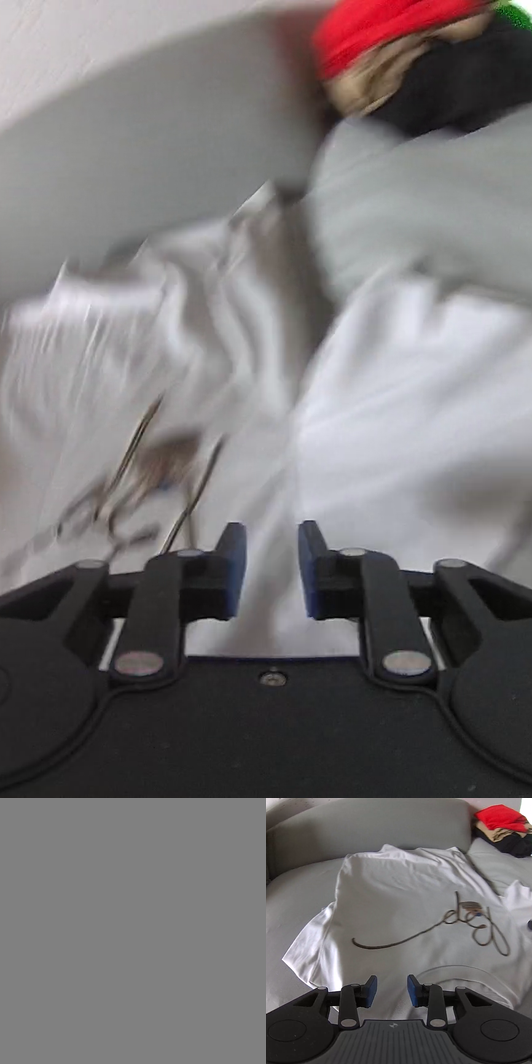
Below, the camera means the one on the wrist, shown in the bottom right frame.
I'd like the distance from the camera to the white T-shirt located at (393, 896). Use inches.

11.5

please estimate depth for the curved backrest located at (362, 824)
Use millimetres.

435

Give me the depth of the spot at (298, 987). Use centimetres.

15.9

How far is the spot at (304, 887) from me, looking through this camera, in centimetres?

34.9

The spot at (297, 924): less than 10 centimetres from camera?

no

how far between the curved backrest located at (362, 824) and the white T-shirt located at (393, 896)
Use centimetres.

36.3

